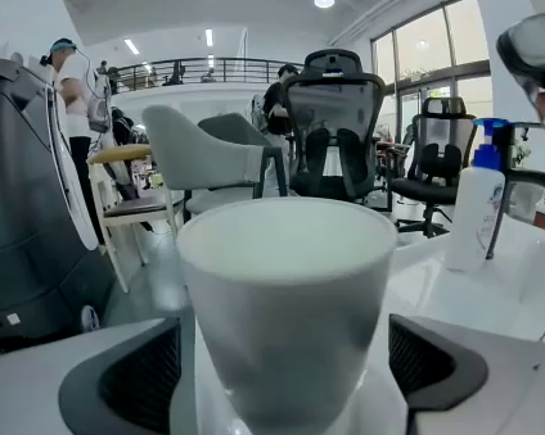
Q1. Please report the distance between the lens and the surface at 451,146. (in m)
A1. 1.065m

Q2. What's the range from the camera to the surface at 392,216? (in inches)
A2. 69.6in

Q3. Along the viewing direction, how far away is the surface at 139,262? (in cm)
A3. 115.8cm

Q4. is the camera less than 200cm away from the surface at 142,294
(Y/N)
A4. Y

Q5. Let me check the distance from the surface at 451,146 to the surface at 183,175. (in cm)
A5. 171.4cm

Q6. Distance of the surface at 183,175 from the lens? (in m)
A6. 0.570m

